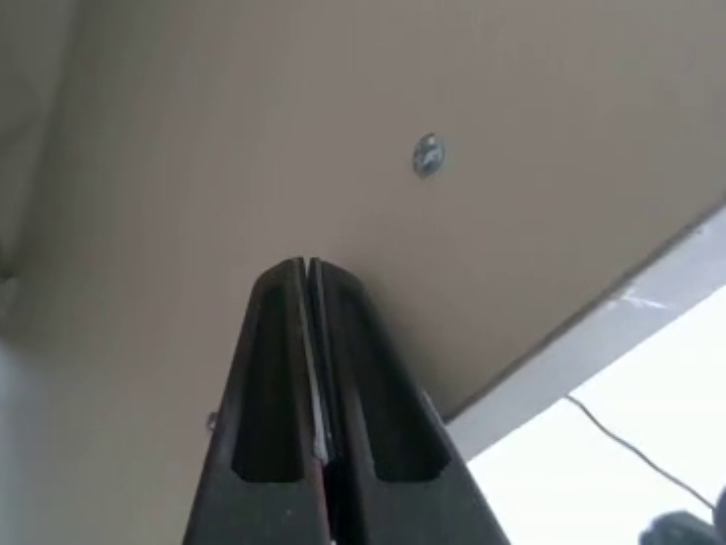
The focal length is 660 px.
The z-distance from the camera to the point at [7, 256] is fifty-three centimetres.
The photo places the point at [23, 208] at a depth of fifty centimetres.
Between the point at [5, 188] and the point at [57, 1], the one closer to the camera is the point at [57, 1].
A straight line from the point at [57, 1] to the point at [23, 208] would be eighteen centimetres long.
